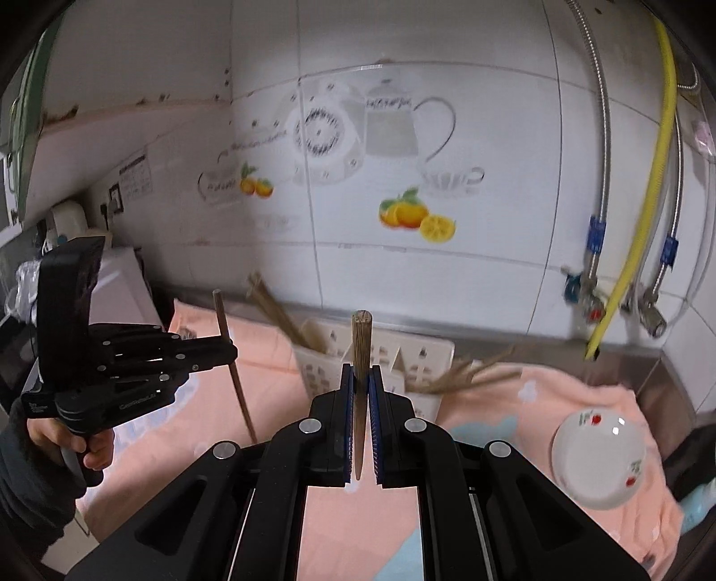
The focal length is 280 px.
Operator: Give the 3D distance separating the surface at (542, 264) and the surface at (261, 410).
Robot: 46.9 centimeters
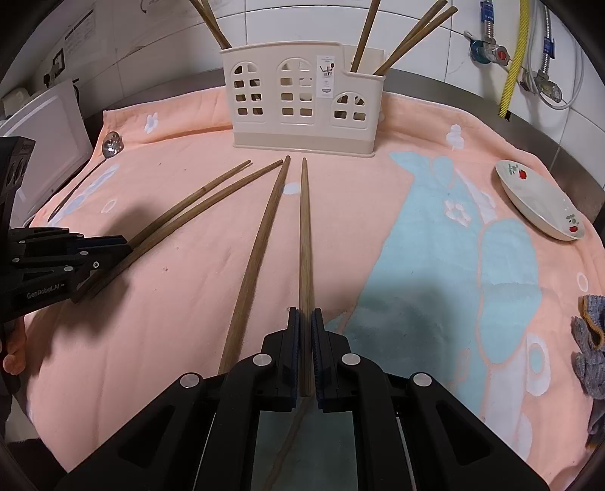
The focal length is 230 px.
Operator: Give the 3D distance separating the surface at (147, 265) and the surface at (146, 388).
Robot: 9.7 centimeters
